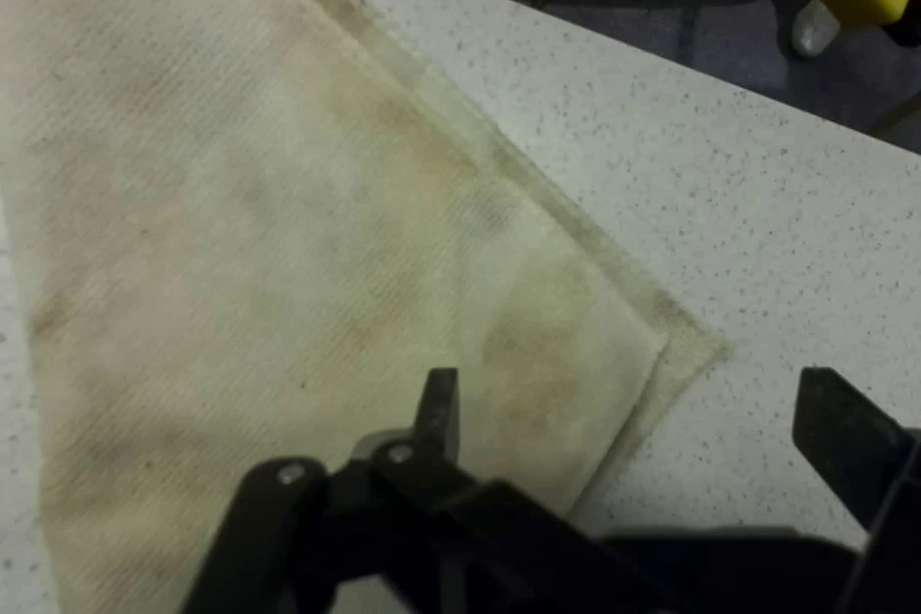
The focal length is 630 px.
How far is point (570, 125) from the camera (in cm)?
21.3
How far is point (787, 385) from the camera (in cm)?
24.7
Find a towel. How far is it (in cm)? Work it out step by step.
Position in the image: (293, 236)
Edge pixels: (24, 311), (604, 235)
Size in the image = sqrt((604 - 24)**2 + (311 - 235)**2) = 585 px
Real size ~ 17.1 cm
Distance = focal length * real size / size in the image = 630 * 17.1 / 585 = 18.4 cm
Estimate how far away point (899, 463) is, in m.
0.119
